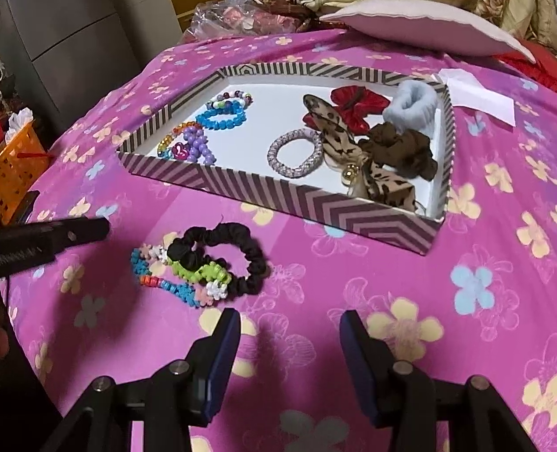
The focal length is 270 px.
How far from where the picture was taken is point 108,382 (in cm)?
6.3

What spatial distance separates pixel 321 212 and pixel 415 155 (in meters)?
0.09

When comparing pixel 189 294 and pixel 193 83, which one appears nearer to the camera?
pixel 189 294

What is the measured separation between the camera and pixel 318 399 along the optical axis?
0.12 meters

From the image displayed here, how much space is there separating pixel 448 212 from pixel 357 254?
0.272ft

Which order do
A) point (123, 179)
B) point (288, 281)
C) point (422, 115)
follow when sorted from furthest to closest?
point (123, 179) > point (422, 115) > point (288, 281)

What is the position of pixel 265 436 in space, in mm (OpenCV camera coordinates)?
(-8, 113, 112)

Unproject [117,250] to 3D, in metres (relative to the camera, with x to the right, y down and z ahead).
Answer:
(-0.150, 0.021, 0.218)

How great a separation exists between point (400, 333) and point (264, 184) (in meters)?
0.13

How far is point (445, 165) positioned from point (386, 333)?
134mm

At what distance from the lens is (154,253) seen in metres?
0.20

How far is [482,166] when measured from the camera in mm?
196

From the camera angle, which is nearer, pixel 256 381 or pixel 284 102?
pixel 256 381

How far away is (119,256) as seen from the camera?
8.38 inches

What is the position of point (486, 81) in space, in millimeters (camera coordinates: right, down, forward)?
(354, -263, 310)

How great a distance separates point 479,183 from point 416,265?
0.11 meters

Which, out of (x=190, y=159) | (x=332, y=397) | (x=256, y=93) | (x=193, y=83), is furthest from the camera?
(x=193, y=83)

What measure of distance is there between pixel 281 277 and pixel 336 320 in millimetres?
46

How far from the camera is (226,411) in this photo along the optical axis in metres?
0.12

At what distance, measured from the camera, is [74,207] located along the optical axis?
28.6 cm

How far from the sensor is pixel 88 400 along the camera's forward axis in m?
0.05

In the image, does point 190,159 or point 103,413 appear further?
point 190,159

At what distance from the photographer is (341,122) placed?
0.690ft
